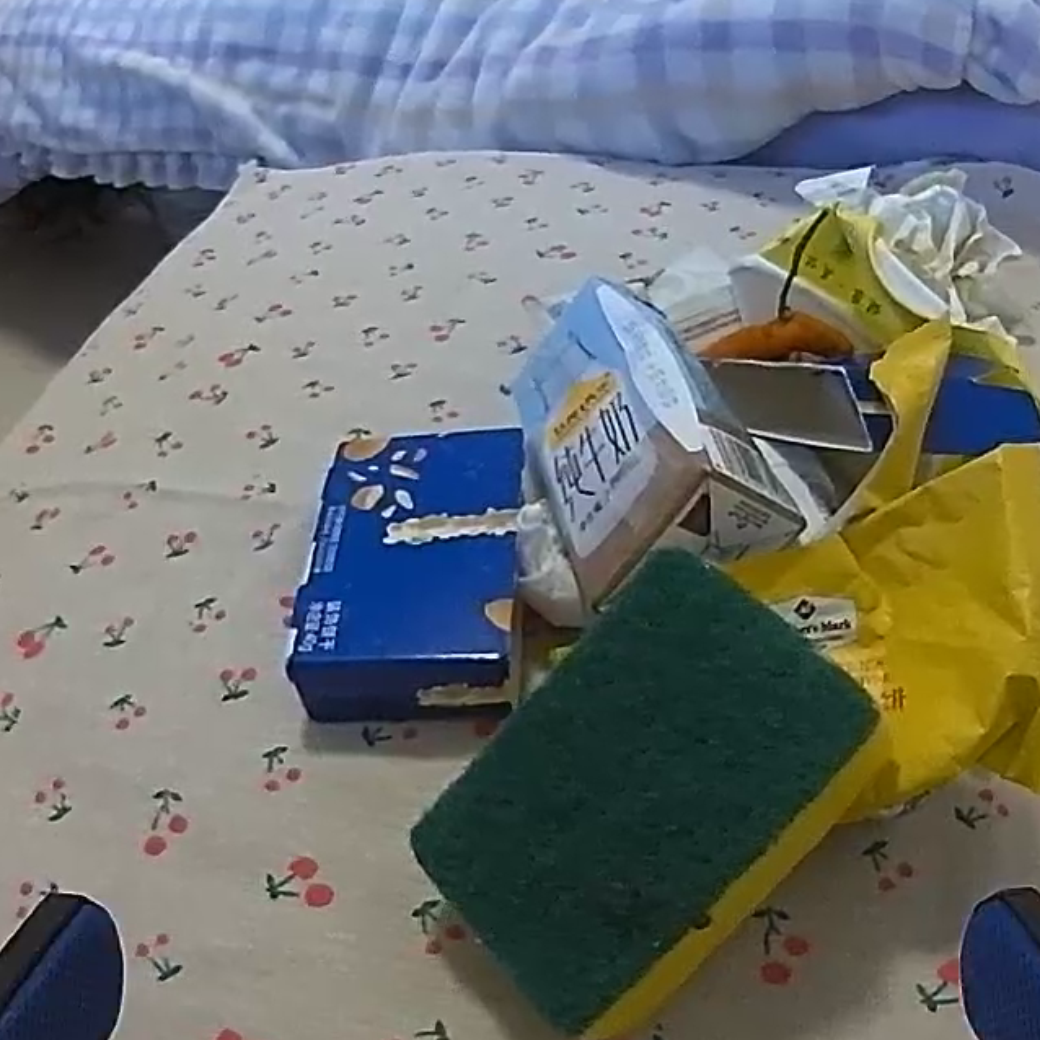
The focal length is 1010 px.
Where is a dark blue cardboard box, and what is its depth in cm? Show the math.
Position in the image: (405, 576)
Endpoints: (306, 566), (513, 580)
Span in the image = sqrt((513 - 306)^2 + (580 - 566)^2) = 207 px
Real span: about 5.7 cm
Depth = focal length * real span / span in the image = 1010 * 5.7 / 207 = 27.8 cm
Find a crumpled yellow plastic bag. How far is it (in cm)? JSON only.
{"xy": [980, 592], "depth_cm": 19.6}
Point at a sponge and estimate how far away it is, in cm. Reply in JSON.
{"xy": [646, 788], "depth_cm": 18.5}
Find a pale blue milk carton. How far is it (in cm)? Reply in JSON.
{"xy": [621, 470], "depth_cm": 24.9}
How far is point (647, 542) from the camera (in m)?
0.235
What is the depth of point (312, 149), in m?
0.655
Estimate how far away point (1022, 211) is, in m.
0.438
